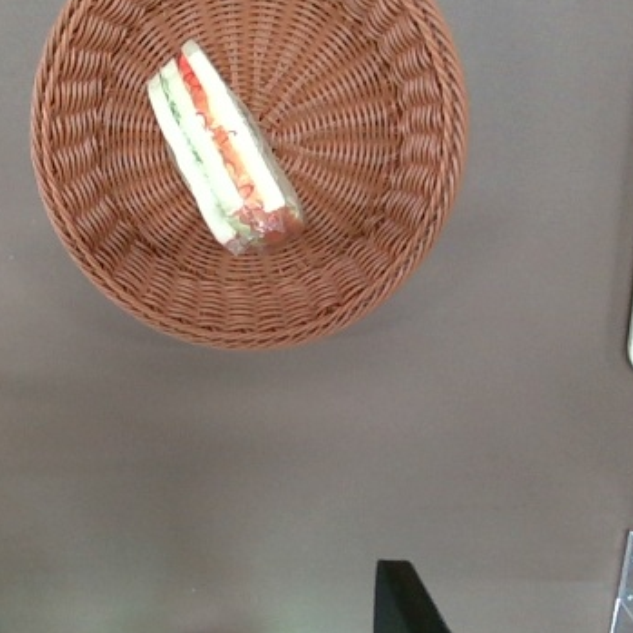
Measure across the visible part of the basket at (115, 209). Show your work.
True size ≈ 29.0 cm
Edges: (31, 125), (467, 125)
Apparent size = 467 − 31 = 436 px
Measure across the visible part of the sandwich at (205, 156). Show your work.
True size ≈ 5.4 cm
Edges: (179, 172), (254, 128)
Apparent size = √((254 − 179)² + (172 − 128)²) = 87 px
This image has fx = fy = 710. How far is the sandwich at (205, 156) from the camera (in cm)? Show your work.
Distance from the camera = focal length × true size ÷ apparent size = 710 × 5.4 ÷ 87 = 44.1 cm
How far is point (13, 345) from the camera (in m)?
0.598
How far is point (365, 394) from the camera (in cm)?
59.5
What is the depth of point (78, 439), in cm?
62.8
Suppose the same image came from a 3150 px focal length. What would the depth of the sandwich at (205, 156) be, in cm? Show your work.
Distance from the camera = focal length × true size ÷ apparent size = 3150 × 5.4 ÷ 87 = 195.5 cm
